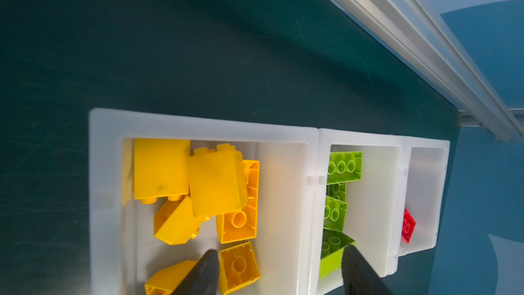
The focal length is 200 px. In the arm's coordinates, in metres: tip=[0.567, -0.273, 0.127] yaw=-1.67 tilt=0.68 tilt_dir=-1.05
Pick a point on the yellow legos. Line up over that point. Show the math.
Yellow legos: pixel (212, 181)
Where the gripper would land: (238, 203)
Gap right in the picture ≈ -0.015 m
Gap up in the picture ≈ 0.016 m
Picture right, in the arm's axes = (cos(yaw), sin(yaw)) = (cos(-1.67), sin(-1.67)) = (-0.099, -0.995)
Picture up, in the arm's axes = (-sin(yaw), cos(yaw)) = (0.995, -0.099)
Move = gap right × picture right + gap up × picture up = -0.015 × (-0.099, -0.995) + 0.016 × (0.995, -0.099) = (0.017, 0.013) m
Target = tip + move = (0.567, -0.273) + (0.017, 0.013) = (0.584, -0.260) m
Distance to move = √(0.017² + 0.013²) = 0.021 m
Lined up before moving (within 0.02 m)? 0.021 ≥ 0.02, so no
